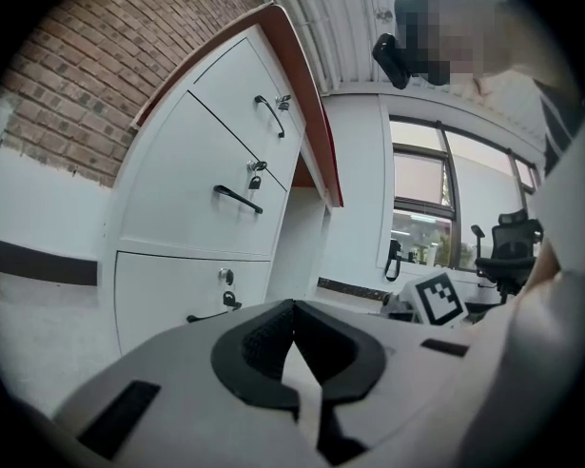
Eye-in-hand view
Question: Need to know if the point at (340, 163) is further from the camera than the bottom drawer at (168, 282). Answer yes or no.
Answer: yes

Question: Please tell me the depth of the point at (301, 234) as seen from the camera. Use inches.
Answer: approximately 34.6 in

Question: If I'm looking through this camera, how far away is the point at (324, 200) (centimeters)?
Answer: approximately 86.3 cm

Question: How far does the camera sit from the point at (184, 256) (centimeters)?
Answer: approximately 15.1 cm

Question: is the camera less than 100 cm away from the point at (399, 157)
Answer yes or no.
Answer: no

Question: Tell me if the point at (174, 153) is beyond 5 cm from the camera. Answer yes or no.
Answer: yes

